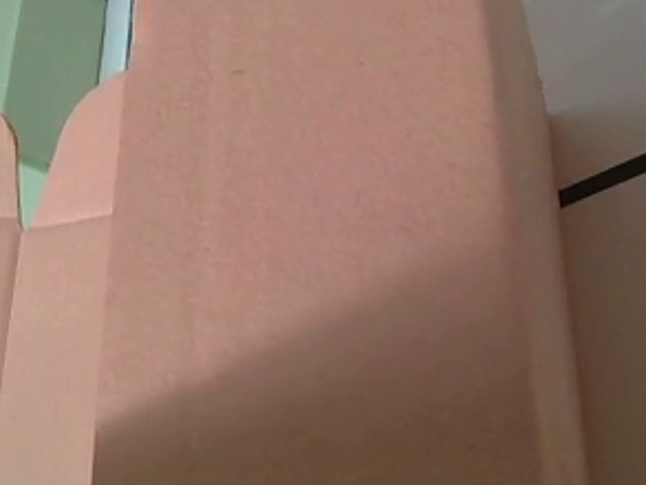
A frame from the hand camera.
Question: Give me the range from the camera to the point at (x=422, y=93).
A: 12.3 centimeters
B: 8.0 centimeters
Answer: B

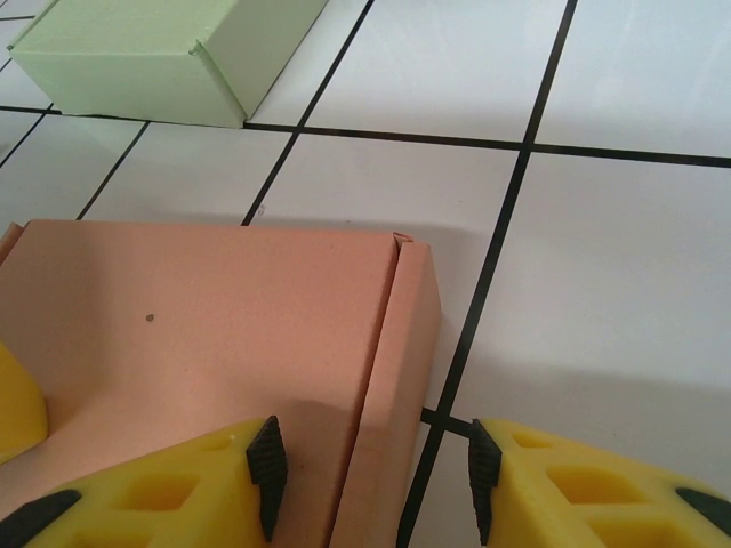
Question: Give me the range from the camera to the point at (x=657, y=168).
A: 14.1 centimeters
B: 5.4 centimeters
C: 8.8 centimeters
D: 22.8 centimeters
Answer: A

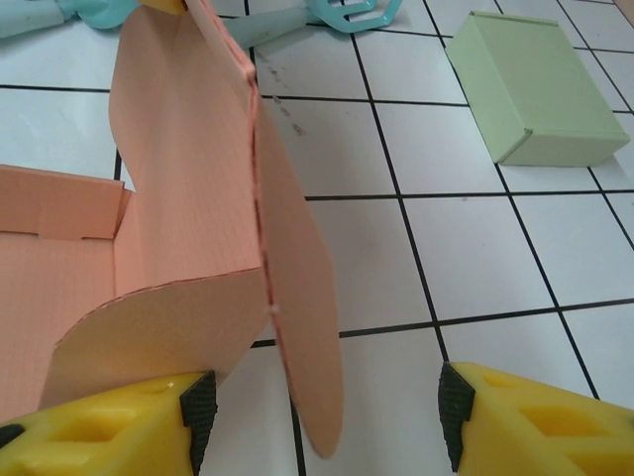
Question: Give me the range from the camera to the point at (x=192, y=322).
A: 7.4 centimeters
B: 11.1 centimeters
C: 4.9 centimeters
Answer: A

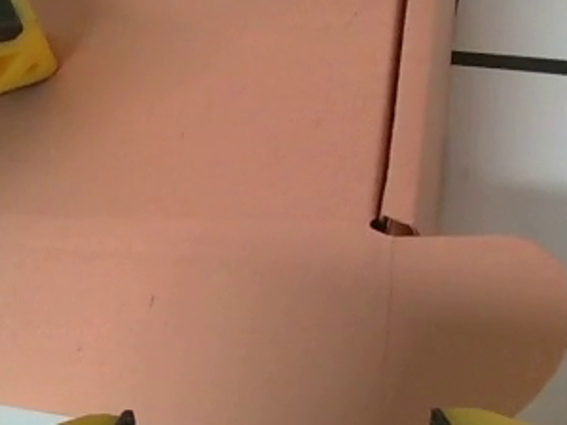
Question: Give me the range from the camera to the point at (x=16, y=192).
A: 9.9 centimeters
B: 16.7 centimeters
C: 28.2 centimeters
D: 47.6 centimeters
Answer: B

